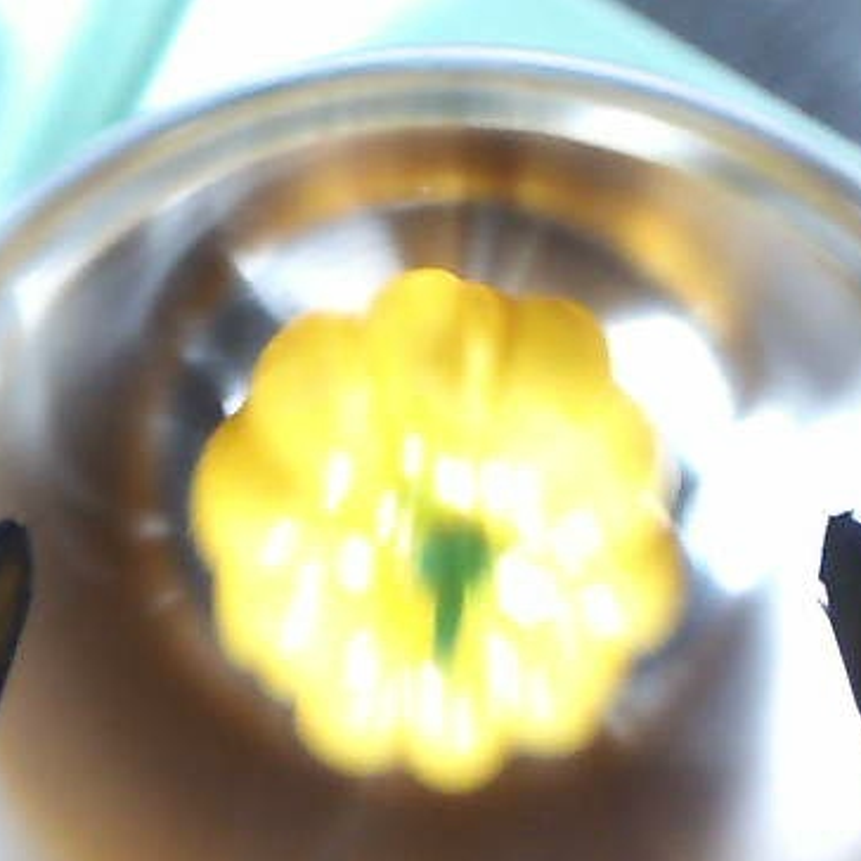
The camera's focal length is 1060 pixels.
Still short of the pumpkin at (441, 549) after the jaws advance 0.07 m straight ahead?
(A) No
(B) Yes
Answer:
A
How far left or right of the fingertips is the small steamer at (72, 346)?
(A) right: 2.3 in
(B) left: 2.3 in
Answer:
B
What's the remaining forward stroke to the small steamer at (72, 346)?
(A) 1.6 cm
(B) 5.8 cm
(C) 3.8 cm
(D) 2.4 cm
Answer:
B
